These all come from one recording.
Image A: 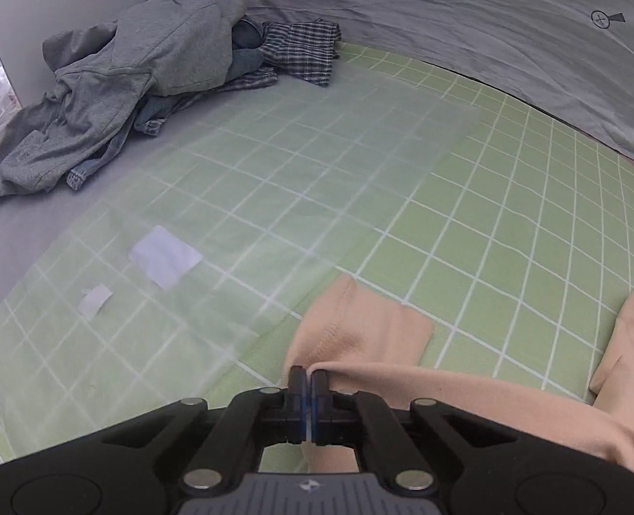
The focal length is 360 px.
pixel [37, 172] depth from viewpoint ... 30.4 cm.
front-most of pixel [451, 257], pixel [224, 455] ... Pixel [224, 455].
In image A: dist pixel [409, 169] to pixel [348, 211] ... 8.4 cm.
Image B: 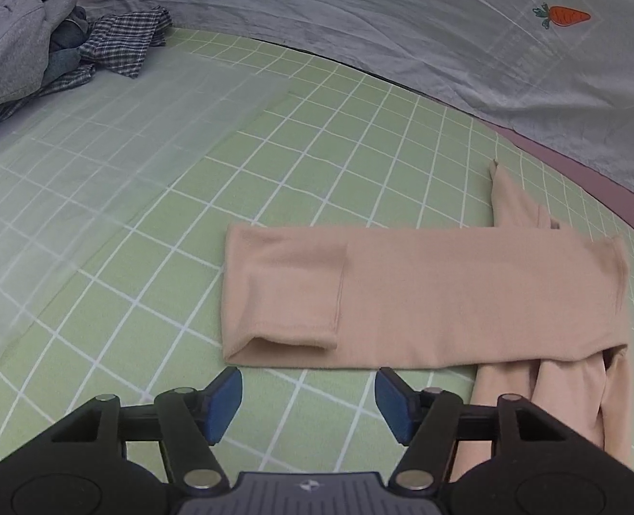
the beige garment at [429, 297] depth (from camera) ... 24.9 cm.
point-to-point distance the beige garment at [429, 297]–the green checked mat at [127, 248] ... 21.9 cm.
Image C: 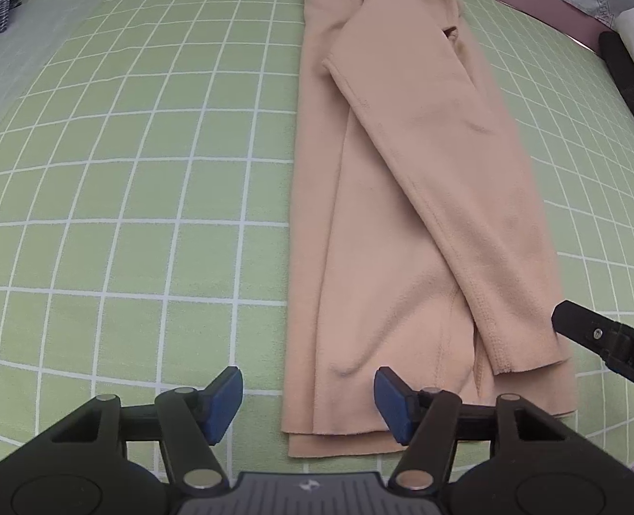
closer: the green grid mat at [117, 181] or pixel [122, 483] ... Pixel [122, 483].
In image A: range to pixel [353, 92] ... 41.5 cm.
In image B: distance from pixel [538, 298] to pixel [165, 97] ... 40.8 cm.
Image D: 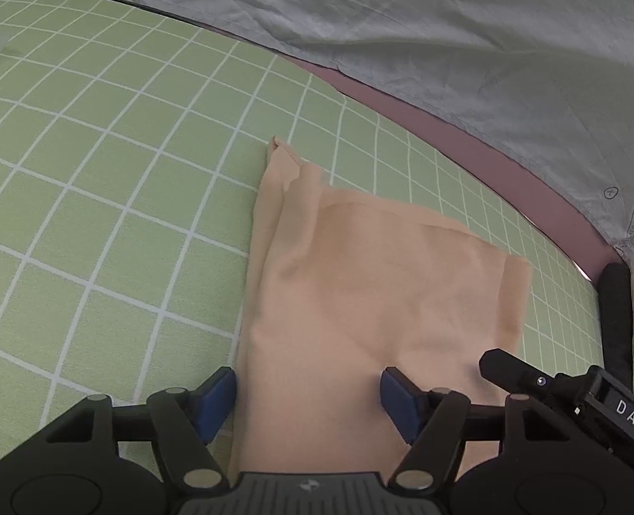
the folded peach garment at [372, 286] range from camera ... 18.1 cm.
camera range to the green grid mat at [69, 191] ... 15.6 cm.
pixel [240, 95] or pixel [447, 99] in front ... Pixel [240, 95].
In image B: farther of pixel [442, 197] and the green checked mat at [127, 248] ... Pixel [442, 197].
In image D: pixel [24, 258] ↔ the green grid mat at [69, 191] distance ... 4.5 cm.
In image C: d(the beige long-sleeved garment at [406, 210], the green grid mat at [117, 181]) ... 18.3 cm.
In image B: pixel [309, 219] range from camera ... 27.0 cm.
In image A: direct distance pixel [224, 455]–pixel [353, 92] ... 43.4 cm.
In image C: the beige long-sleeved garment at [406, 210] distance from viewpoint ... 20.9 cm.
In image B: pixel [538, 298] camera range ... 24.3 cm.
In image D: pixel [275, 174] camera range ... 21.4 cm.
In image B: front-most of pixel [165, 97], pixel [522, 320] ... Pixel [522, 320].
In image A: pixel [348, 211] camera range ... 28.6 cm.
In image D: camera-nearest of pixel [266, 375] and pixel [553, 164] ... Pixel [266, 375].
